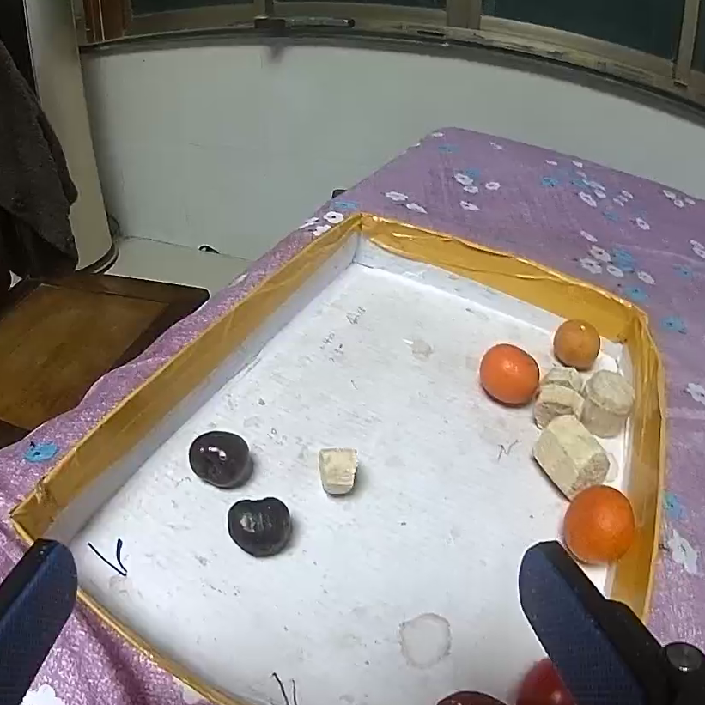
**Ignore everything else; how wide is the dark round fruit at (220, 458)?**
Width-wise, the dark round fruit at (220, 458) comes in at 27 mm.

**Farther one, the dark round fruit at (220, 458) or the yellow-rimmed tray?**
Comparing how far the dark round fruit at (220, 458) and the yellow-rimmed tray are from the camera, the farther is the yellow-rimmed tray.

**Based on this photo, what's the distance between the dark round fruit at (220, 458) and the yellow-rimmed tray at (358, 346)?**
The actual distance between the dark round fruit at (220, 458) and the yellow-rimmed tray at (358, 346) is close to 125 mm.

